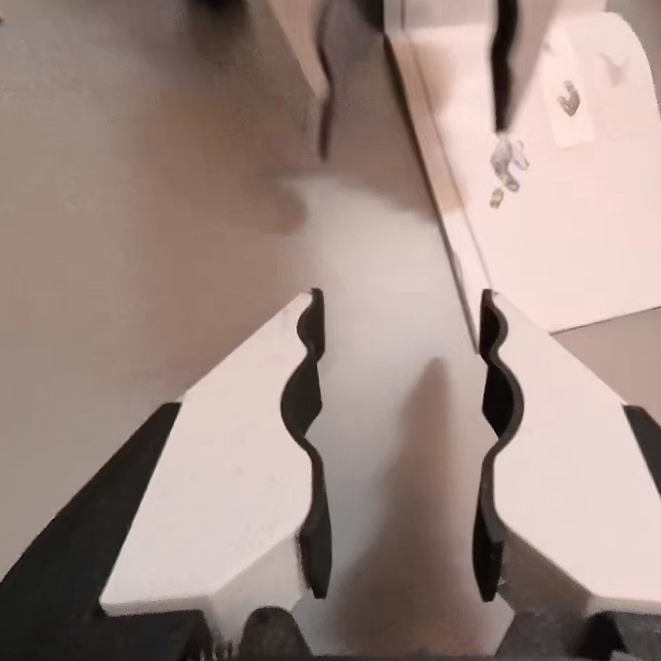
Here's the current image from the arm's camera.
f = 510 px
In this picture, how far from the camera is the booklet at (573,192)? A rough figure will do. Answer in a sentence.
From the lens, the booklet at (573,192) is about 198 millimetres away.
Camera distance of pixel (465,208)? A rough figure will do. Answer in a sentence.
The range from the camera to pixel (465,208) is 194 millimetres.
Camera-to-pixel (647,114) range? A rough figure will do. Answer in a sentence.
From the viewpoint of this photo, pixel (647,114) is 209 millimetres away.
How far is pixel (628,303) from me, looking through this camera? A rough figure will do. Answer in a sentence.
Pixel (628,303) lies at roughly 188 millimetres from the camera.
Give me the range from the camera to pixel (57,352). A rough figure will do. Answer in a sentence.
Relative to the camera, pixel (57,352) sits at a depth of 176 millimetres.
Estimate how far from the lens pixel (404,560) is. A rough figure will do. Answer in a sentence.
From where the picture was taken, pixel (404,560) is about 163 millimetres away.
